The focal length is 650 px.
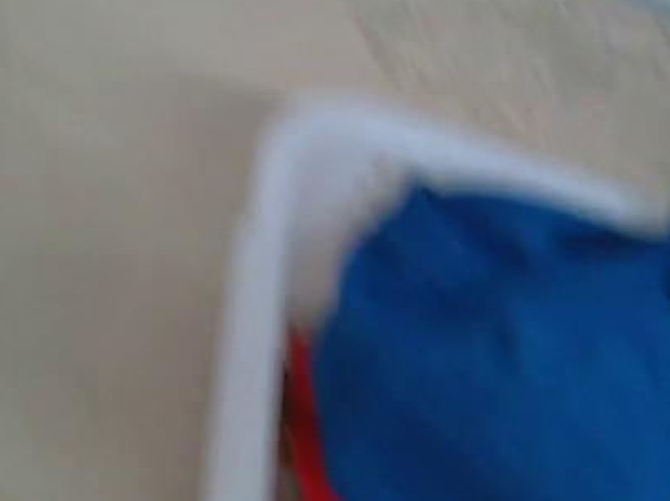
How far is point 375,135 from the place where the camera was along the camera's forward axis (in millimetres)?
262

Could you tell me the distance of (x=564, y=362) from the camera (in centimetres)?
22.0

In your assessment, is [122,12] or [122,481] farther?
[122,12]

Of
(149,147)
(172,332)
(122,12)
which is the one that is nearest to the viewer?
(172,332)

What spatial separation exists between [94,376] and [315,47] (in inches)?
9.62

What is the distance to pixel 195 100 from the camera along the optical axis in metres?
0.35

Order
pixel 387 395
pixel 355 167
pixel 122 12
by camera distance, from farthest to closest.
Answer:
pixel 122 12, pixel 355 167, pixel 387 395

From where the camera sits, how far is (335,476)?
227 millimetres

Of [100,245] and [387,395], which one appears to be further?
[100,245]

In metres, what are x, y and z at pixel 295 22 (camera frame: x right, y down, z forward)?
(-0.024, -0.141, 0.414)

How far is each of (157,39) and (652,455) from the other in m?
0.31

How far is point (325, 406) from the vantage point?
0.785 feet

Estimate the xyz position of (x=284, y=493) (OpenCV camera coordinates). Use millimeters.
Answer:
(-21, 101, 263)

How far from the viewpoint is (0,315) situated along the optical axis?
10.40 inches

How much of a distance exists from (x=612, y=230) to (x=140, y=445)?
222 millimetres

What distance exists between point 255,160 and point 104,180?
8.1 centimetres

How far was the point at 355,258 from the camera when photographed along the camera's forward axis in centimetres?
26.7

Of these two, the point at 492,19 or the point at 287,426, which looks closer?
the point at 287,426

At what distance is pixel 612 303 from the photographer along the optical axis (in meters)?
0.25

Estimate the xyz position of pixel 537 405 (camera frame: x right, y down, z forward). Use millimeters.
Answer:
(66, 50, 207)

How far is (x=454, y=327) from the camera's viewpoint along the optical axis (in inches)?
9.32

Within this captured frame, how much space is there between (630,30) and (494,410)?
501 mm

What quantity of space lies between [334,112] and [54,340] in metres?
0.15
